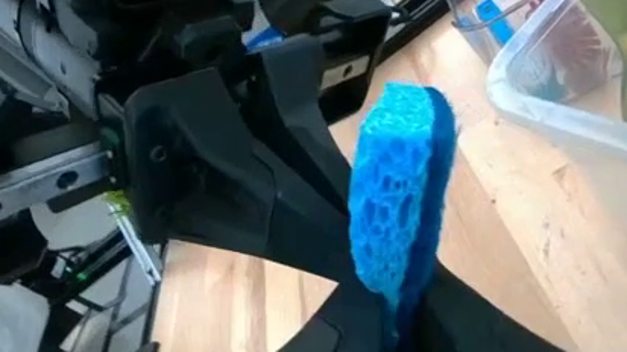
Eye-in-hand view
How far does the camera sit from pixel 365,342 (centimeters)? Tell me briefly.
Roughly 6.5 cm.
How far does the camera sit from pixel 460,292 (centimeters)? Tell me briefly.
Roughly 8.1 cm.
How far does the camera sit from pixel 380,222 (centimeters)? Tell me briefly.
Roughly 7.9 cm.
